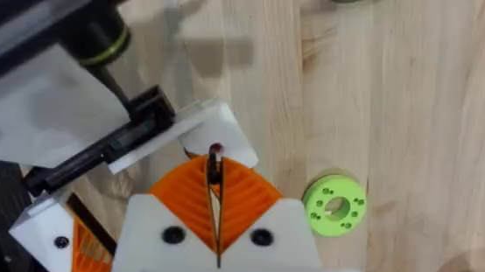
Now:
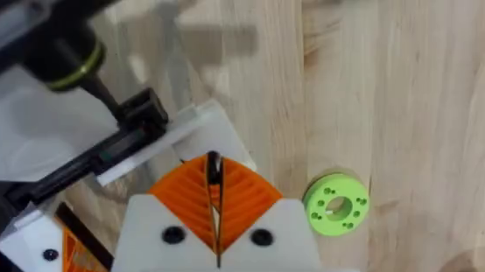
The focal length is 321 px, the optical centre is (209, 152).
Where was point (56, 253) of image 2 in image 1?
[67, 240]
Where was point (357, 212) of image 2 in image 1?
[355, 213]
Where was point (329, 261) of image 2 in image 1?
[328, 261]
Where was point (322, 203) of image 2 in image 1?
[321, 203]
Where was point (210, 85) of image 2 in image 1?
[212, 86]
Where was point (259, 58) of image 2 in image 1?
[259, 61]
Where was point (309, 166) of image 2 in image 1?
[308, 167]
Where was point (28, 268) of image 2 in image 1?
[40, 255]
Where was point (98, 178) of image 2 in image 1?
[110, 167]
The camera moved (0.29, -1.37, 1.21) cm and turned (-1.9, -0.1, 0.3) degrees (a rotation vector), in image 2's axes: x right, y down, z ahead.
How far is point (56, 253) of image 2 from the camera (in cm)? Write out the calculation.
In image 1: (67, 240)
Lens distortion: small
Corrected for the turn = (67, 240) rotated by (1.9, 0.1, -0.3) degrees = (69, 229)
Disparity in y = 229 - 253 = -24 px
Pixels from centre = 229 - 152 = 77 px
Depth = (focal length * move down - pixels from centre * move ahead) / disparity = (321 * (-1.37) - 77 * 1.21) / (-24) = (-439.77 - 93.17) / (-24) = -532.94 / (-24) = 22.2 cm
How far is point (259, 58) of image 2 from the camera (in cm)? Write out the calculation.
In image 1: (259, 61)
Lens distortion: small
Corrected for the turn = (259, 61) rotated by (1.9, 0.1, -0.3) degrees = (260, 49)
Disparity in y = 49 - 58 = -9 px, too small to triangulate
Depth ~ 37.0 cm
